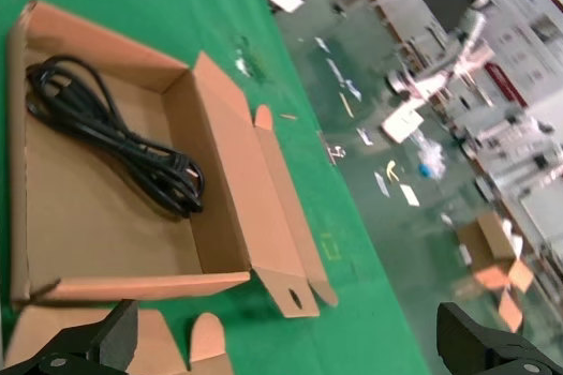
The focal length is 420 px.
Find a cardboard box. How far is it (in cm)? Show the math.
Pixel: (498, 268)
Edges: (472, 271), (512, 248)
Size in the image = √((512 - 472)² + (271 - 248)²) = 46 px
True size ≈ 40.0 cm
Depth = focal length · true size / size in the image = 420 · 40.0 / 46 = 365.2 cm
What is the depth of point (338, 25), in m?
5.517
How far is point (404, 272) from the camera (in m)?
2.801
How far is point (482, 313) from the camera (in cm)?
350.9
